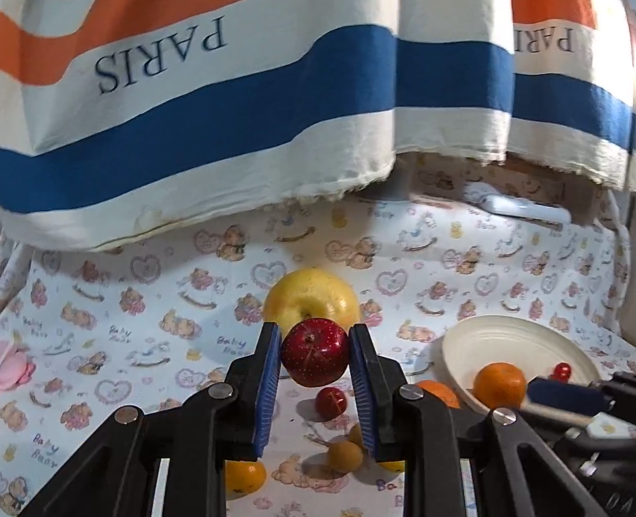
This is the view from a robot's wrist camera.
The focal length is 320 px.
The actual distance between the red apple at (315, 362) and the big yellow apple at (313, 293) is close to 16 centimeters.
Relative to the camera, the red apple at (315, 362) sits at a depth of 11 centimeters.
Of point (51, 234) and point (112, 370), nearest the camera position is point (51, 234).
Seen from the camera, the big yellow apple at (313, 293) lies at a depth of 27 centimeters.
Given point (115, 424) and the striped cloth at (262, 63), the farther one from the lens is the striped cloth at (262, 63).
